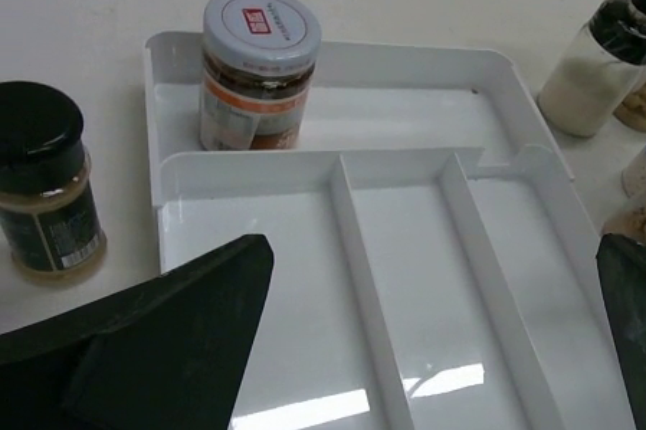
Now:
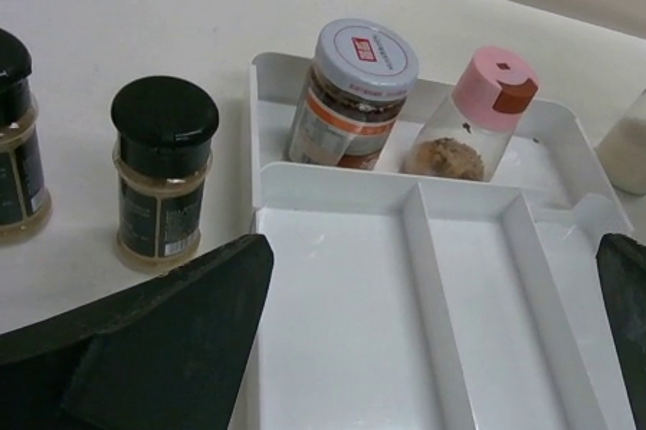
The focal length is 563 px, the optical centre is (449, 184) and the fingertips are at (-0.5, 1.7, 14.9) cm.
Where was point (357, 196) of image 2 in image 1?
[275, 176]
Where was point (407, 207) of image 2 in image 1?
[333, 181]
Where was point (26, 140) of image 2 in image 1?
out of view
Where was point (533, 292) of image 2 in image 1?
[471, 254]
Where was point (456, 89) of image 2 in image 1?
[373, 48]
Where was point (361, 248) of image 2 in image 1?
[285, 228]
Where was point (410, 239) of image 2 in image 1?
[338, 212]
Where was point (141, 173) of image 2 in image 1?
[10, 192]
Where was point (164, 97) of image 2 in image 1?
[11, 109]
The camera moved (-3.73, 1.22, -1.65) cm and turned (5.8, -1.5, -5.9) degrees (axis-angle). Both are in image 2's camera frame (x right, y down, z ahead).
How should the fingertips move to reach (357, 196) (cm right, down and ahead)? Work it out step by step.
Same point in image 1: (275, 176)
Lens distortion: small
With the camera's turn undone = (275, 176) rotated by (-5.8, 1.5, 5.9) degrees = (289, 216)
Disparity in x = 289 - 357 = -68 px
Pixels from centre = 289 - 449 = -160 px
Depth = (focal length · move right - pixels from centre · move ahead) / disparity = (563 · (-3.73) - (-160) · (-1.65)) / (-68) = (-2099.99 - 264) / (-68) = -2363.99 / (-68) = 34.8 cm
Right of the camera = (x - centre x) · depth / focal length = (357 - 449) · 34.8 / 563 = -5.7 cm
Down from the camera = (y - centre y) · depth / focal length = (196 - 184) · 34.8 / 563 = 0.7 cm
From the fingertips = (right, down, depth) - fingertips = (-5.7, 0.7, 34.8) - (-0.5, 1.7, 14.9) = (-5.2, -1.0, 19.9) cm
Between the fingers? no
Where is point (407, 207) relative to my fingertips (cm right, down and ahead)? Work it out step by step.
Same point in image 1: (333, 181)
Lens distortion: small
With the camera's turn undone = (333, 181) rotated by (-5.8, 1.5, 5.9) degrees = (346, 227)
Disparity in x = 346 - 407 = -61 px
Pixels from centre = 346 - 449 = -103 px
Depth = (focal length · move right - pixels from centre · move ahead) / disparity = (563 · (-3.73) - (-103) · (-1.65)) / (-61) = (-2099.99 - 169.95) / (-61) = -2269.94 / (-61) = 37.2 cm
Right of the camera = (x - centre x) · depth / focal length = (407 - 449) · 37.2 / 563 = -2.8 cm
Down from the camera = (y - centre y) · depth / focal length = (207 - 184) · 37.2 / 563 = 1.5 cm
From the fingertips = (right, down, depth) - fingertips = (-2.8, 1.5, 37.2) - (-0.5, 1.7, 14.9) = (-2.3, -0.2, 22.3) cm
Between the fingers? no
